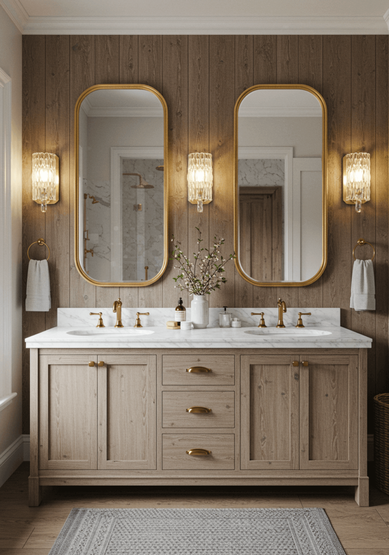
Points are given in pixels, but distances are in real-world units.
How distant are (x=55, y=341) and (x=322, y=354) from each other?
135cm

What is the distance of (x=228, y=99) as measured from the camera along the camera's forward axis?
8.52 ft

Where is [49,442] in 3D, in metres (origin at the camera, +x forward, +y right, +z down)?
(2.12, -0.74, 0.84)

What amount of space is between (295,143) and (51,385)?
1983mm

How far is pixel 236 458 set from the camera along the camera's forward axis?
2.11 metres

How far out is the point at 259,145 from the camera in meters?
2.59

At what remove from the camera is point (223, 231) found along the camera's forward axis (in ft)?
8.57

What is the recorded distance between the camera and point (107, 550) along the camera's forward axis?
1757mm

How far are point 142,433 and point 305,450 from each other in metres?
0.82

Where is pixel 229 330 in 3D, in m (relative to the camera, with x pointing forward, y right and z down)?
(2.38, 0.20, 0.30)

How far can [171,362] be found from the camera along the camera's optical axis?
2119 mm

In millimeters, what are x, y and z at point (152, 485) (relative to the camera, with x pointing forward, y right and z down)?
(2260, -228, 1122)

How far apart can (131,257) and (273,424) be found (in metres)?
1.26

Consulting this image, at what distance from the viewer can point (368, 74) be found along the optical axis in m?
2.60

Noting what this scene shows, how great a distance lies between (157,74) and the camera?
2596 millimetres

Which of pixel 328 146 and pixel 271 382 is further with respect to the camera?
pixel 328 146

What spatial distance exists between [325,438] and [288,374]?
0.37 metres

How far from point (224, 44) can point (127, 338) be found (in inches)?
74.3

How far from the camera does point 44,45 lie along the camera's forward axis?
260 cm

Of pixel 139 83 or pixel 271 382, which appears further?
pixel 139 83

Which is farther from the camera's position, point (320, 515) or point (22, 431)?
point (22, 431)
